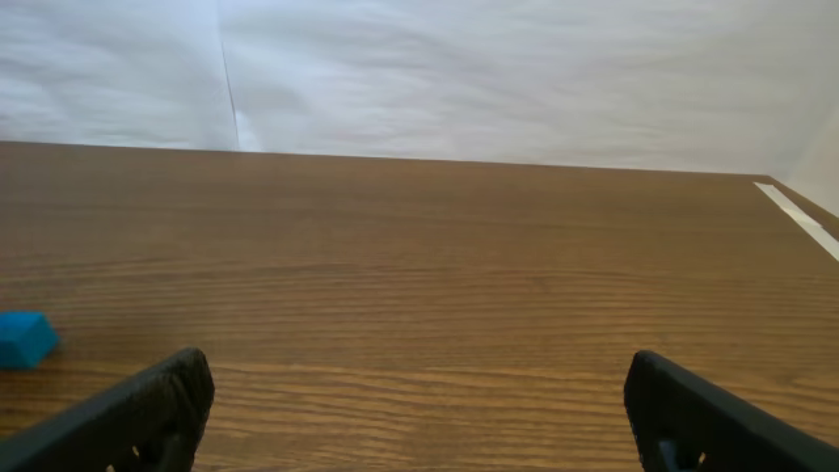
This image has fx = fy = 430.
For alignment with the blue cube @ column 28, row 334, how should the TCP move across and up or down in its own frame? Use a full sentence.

The sideways and vertical offset from the gripper's axis to the blue cube @ column 28, row 334 is 26.7 cm to the left and 12.0 cm down.

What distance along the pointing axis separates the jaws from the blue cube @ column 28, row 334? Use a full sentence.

The forward distance from the fingertips along the gripper's pointing direction to the blue cube @ column 28, row 334 is 14.6 cm.

